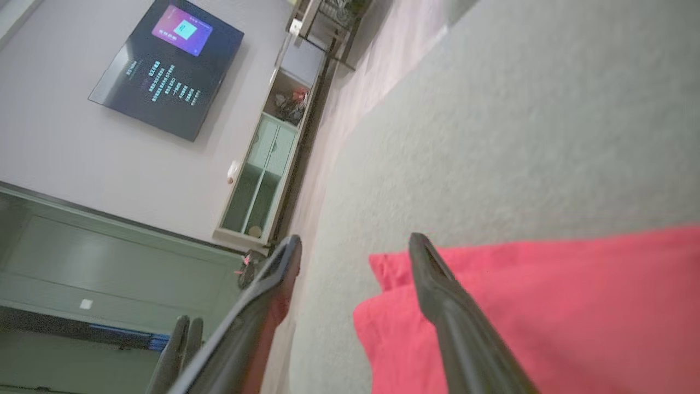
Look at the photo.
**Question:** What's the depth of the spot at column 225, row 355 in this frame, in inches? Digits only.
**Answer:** 2.5

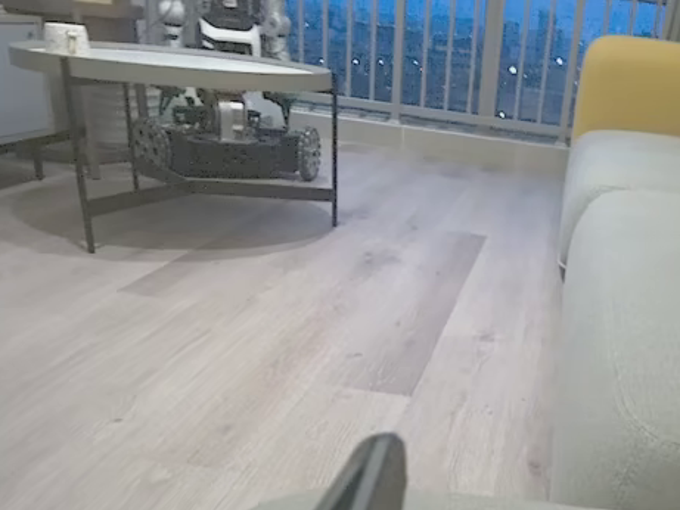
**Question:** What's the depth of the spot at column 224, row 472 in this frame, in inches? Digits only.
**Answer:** 43.3

